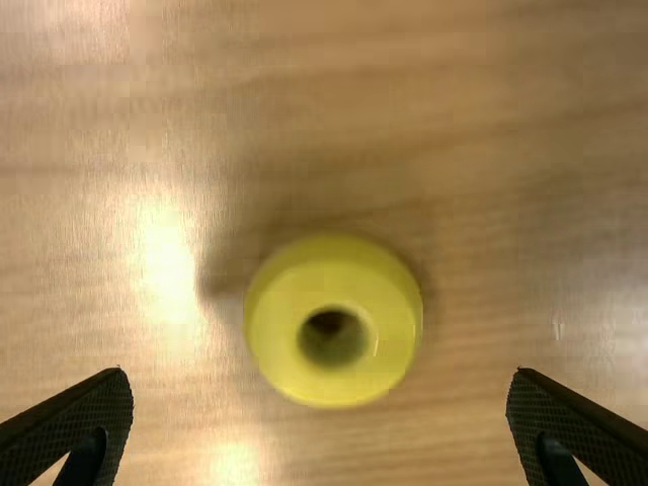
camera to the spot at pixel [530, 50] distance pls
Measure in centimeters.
Roughly 10.0 cm.
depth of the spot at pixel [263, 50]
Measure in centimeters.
Roughly 10.2 cm.
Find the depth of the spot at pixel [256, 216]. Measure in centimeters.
Roughly 11.6 cm.
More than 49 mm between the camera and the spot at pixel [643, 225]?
Yes.
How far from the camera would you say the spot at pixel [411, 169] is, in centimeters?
Roughly 11.0 cm.
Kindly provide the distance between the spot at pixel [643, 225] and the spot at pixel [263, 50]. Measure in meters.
Roughly 0.118 m.
